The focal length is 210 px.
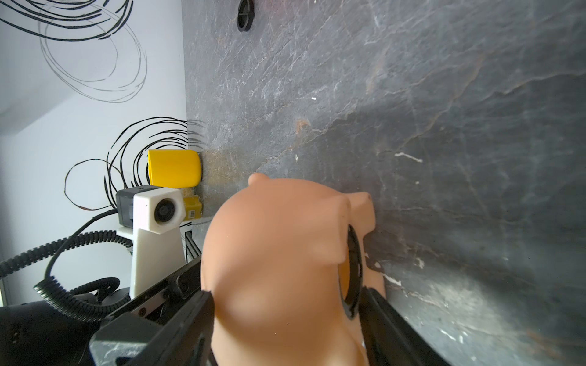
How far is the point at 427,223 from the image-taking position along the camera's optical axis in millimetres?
114

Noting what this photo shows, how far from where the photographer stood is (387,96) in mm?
127

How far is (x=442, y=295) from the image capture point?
4.36 inches

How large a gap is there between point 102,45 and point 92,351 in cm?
63.9

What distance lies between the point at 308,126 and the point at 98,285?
25.7 cm

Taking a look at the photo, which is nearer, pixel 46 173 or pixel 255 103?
pixel 255 103

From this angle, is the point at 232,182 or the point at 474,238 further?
the point at 232,182

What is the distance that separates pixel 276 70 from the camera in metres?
0.218

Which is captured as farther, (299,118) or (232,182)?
(232,182)

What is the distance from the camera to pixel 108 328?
0.414ft

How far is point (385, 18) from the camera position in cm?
12.5

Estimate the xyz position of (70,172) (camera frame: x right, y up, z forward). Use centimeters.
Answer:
(-51.8, 2.3, 48.9)

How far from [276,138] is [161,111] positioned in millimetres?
511

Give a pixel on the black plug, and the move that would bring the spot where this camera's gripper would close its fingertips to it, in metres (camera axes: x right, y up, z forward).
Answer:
(245,16), offset (-0.056, 0.242, 0.159)

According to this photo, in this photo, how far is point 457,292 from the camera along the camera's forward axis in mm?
106

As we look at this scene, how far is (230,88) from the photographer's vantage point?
314 mm

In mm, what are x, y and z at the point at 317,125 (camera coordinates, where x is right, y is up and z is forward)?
(26, 46, 176)

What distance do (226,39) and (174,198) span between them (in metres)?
0.254
